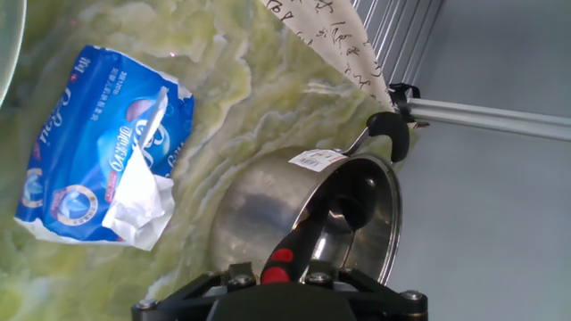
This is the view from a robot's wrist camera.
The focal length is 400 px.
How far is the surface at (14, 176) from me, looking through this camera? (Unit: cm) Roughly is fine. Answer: 30 centimeters
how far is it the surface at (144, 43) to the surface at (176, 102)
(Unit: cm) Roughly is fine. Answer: 7 centimeters
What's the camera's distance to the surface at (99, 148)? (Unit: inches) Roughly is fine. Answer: 12 inches
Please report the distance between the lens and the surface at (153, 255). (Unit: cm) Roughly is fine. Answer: 40 centimeters
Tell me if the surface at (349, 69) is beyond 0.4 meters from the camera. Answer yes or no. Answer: yes
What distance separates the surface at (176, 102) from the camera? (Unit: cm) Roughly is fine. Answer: 33 centimeters
